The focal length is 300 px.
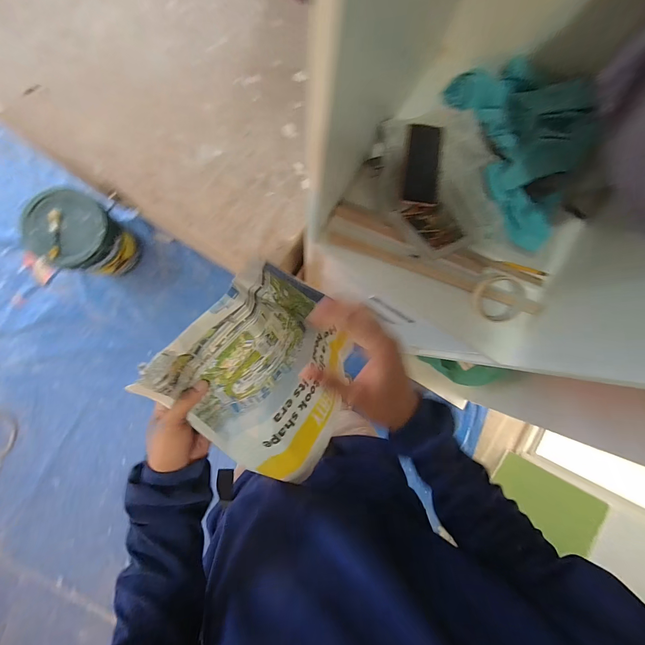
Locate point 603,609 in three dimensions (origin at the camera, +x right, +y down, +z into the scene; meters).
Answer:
(0.226, 0.231, 0.241)

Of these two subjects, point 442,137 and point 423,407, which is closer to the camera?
point 423,407

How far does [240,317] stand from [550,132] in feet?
2.071

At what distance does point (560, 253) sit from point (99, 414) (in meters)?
1.926

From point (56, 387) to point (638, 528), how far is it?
2355mm

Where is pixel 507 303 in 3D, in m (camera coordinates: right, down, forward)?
(0.357, -0.037, 0.578)

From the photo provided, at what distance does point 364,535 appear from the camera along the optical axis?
30.1cm

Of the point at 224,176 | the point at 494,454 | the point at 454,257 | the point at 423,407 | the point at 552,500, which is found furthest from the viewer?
the point at 494,454

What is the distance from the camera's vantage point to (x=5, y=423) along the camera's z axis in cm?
141.0

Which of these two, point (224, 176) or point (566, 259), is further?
point (224, 176)

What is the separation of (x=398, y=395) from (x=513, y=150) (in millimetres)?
554

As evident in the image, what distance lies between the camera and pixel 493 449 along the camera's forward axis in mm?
1536

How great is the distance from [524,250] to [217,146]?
0.740 metres

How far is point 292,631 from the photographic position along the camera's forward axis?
0.241 m

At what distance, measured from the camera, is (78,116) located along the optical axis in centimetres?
72.2

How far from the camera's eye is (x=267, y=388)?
0.356 meters

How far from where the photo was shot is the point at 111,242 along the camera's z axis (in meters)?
1.194

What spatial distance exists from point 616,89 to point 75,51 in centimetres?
110.1

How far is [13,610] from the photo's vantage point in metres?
1.420

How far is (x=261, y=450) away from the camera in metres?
0.386

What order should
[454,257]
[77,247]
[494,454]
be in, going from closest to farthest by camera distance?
[454,257] < [77,247] < [494,454]

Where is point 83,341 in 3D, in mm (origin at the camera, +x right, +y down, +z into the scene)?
(-1153, 94, 1444)

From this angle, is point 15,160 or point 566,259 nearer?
point 566,259
